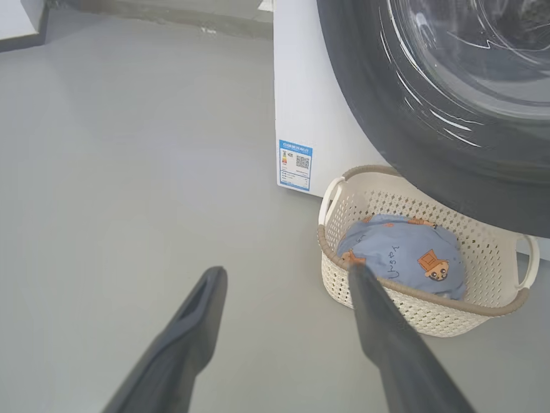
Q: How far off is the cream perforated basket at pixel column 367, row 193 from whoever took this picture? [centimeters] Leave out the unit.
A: 54.7
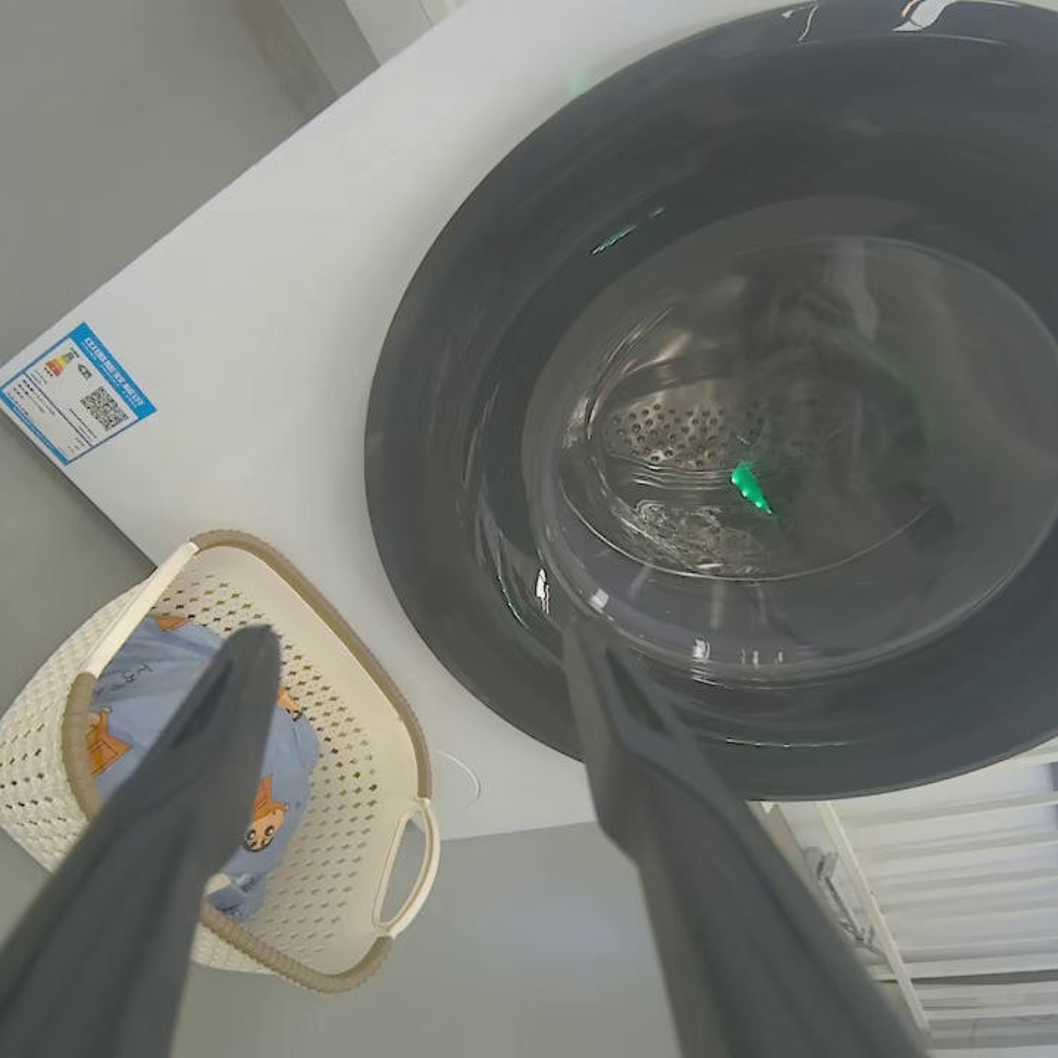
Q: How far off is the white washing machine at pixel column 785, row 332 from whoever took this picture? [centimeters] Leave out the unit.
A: 40.1
